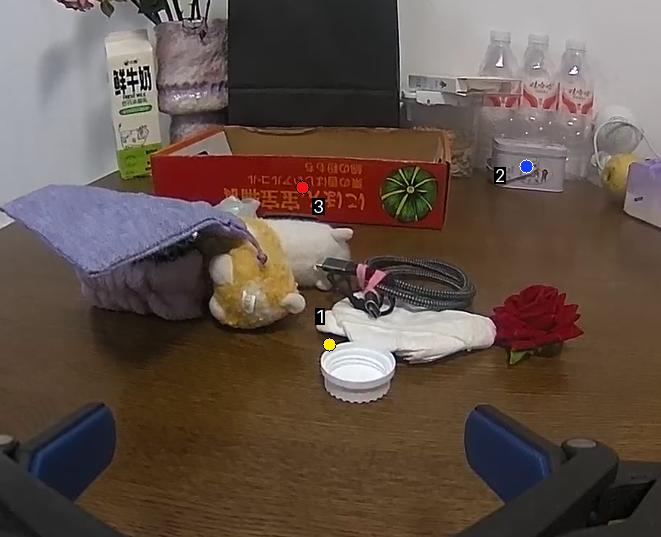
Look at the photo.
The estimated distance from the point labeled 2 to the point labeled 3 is 35 cm.
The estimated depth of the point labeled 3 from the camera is 56 cm.
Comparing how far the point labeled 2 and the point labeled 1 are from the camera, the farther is the point labeled 2.
